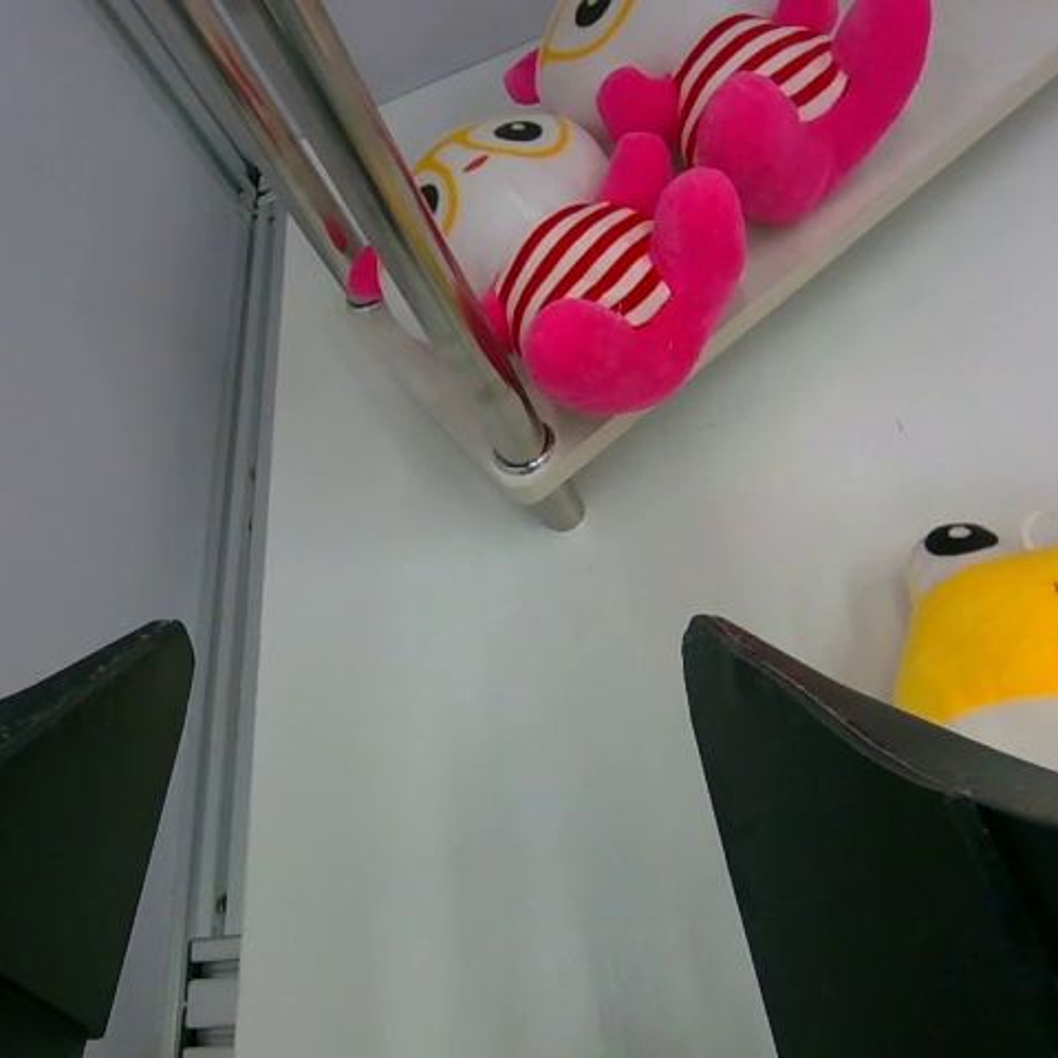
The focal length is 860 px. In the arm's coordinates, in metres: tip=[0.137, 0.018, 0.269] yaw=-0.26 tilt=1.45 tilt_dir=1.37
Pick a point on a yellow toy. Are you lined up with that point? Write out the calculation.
Yellow toy: pixel (1012, 660)
Spot straight below the gripper: (684, 889)
Offset right in the image ≈ 0.124 m
Offset up in the image ≈ 0.051 m
Image right, in the arm's axes = (cos(yaw), sin(yaw)) = (cos(-0.26), sin(-0.26)) = (0.966, -0.257)
Image up, in the arm's axes = (-sin(yaw), cos(yaw)) = (0.257, 0.966)
Move = offset right * image right + offset up * image up = 0.124 * (0.966, -0.257) + 0.051 * (0.257, 0.966) = (0.133, 0.017) m
Goal = tip + move = (0.137, 0.018) + (0.133, 0.017) = (0.270, 0.035) m
Length of the move = sqrt(0.133^2 + 0.017^2) = 0.134 m
Lined up (within 0.02 m)? 0.134 >= 0.02, so no
